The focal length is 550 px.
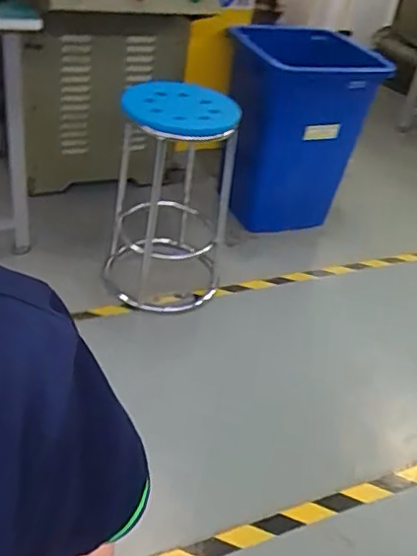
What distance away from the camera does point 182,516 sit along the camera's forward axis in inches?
48.19

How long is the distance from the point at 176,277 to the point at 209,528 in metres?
0.877

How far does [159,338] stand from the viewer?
1.658 metres

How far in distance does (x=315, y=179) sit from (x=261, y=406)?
3.199 feet

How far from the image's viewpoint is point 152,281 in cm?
188.8

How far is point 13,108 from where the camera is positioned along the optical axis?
161.5 centimetres

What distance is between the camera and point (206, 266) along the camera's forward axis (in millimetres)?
1944

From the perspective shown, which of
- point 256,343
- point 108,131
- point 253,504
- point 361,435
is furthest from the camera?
point 108,131

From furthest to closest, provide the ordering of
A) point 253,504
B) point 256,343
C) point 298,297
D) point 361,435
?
point 298,297, point 256,343, point 361,435, point 253,504

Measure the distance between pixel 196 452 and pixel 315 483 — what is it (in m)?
0.292

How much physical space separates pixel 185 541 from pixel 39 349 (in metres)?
1.093

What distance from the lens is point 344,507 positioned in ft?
4.285

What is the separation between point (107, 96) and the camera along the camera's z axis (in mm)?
1998

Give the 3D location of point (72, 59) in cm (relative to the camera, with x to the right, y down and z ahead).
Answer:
(-46.7, -75.0, 186.3)

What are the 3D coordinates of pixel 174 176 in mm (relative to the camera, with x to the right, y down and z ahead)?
(-155, -466, 2536)

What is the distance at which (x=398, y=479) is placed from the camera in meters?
1.377

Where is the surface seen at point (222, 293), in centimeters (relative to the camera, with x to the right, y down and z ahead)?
(4.6, 5.0, 186.5)

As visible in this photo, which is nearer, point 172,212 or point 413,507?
point 413,507

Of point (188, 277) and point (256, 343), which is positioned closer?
point (256, 343)

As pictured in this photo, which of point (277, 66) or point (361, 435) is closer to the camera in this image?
point (361, 435)

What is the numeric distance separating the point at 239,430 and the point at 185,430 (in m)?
0.137

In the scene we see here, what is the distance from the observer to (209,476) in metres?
1.331

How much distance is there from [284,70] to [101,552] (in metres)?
1.721
